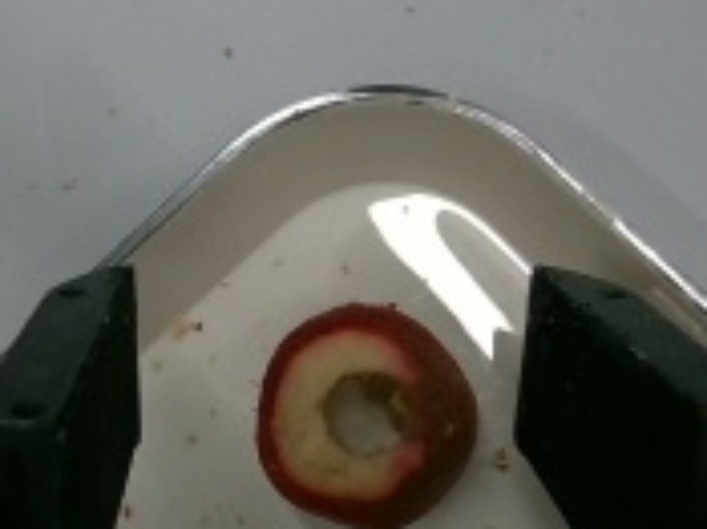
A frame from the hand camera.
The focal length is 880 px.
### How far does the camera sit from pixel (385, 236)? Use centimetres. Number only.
13.5

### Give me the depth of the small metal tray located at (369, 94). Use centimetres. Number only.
12.6

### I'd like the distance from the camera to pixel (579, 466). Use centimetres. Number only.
8.9

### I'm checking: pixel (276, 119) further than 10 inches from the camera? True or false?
False.

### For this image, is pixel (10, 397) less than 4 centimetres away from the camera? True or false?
False.

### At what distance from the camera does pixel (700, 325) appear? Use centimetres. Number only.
9.6

